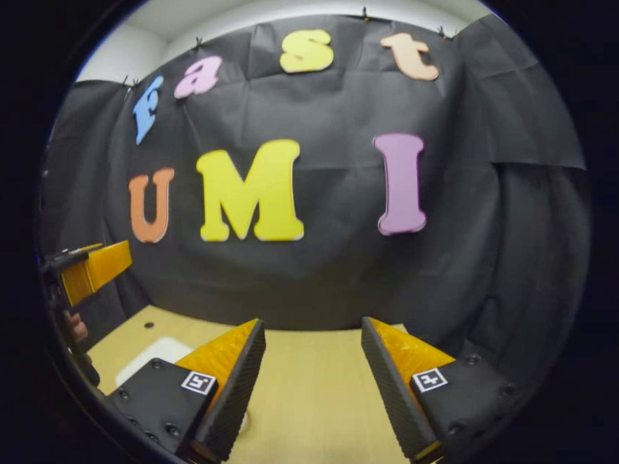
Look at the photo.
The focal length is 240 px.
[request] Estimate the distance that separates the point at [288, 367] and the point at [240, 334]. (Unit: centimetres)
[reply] 60.6 cm
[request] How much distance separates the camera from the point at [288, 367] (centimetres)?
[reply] 60.0 cm
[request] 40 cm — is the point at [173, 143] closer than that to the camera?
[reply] No
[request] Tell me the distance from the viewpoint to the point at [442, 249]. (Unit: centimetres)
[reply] 73.8 cm
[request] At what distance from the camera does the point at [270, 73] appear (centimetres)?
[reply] 68.2 cm
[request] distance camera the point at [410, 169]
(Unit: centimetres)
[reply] 67.1 cm
